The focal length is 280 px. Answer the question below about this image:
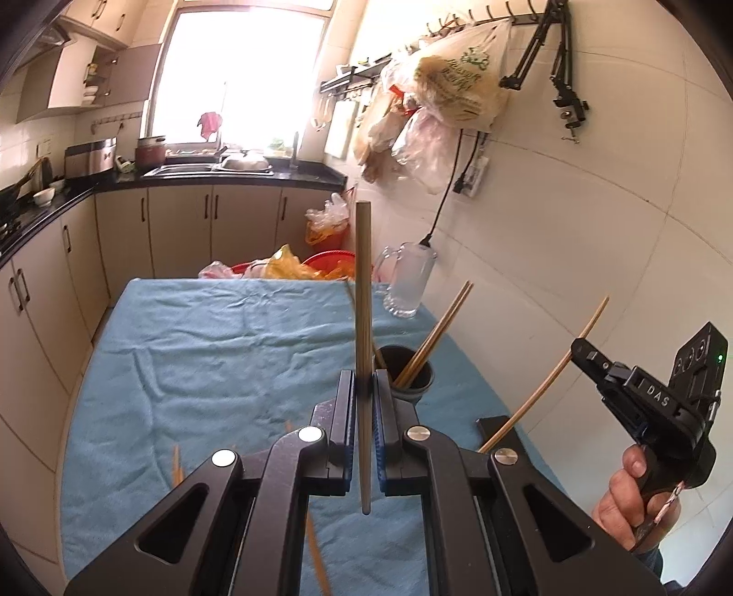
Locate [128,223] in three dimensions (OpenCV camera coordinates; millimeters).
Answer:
(-1244, -436, 1051)

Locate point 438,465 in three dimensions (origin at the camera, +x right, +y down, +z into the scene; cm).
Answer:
(2.0, 4.3, 6.5)

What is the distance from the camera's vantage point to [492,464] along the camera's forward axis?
6.3 cm

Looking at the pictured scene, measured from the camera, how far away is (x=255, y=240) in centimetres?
143.6

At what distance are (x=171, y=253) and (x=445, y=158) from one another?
1407mm

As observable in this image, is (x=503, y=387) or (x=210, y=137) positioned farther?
(x=210, y=137)

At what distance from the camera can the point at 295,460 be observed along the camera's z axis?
68 mm

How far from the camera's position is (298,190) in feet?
4.490

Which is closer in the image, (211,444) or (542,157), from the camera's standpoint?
(211,444)

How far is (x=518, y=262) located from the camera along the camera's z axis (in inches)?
21.90

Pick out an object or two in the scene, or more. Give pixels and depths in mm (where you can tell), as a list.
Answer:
- glass mug (408, 279)
- blue cloth (205, 348): 401 mm
- wooden chopstick (363, 297): 108 mm
- dark cup (419, 385)

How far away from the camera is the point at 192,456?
25.4 centimetres

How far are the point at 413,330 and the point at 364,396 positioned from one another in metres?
0.486

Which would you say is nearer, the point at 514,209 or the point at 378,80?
the point at 514,209

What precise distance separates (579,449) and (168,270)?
1854 mm

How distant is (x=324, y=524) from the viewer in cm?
23.7

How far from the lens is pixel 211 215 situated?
49.40 inches

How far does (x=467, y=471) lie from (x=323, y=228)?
132.3 centimetres
